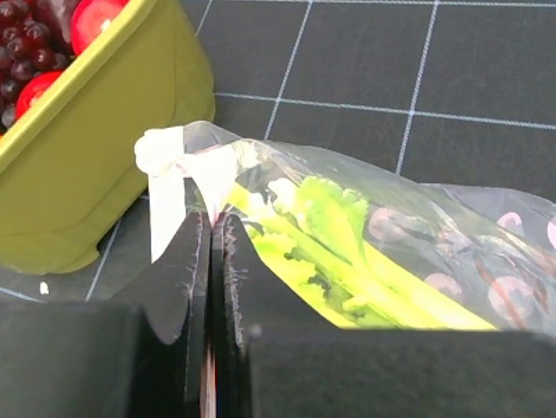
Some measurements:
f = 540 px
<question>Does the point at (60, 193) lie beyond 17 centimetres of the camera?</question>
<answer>Yes.</answer>
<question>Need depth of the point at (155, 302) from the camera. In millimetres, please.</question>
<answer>I'd estimate 86 millimetres.</answer>
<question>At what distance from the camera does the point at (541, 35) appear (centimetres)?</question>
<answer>Roughly 41.6 centimetres from the viewpoint.</answer>
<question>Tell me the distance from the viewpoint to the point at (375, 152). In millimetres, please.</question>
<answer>It's about 415 millimetres away.</answer>
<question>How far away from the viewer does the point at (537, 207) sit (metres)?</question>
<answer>Depth: 0.368 metres.</answer>
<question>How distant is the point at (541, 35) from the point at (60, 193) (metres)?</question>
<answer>0.370 metres</answer>
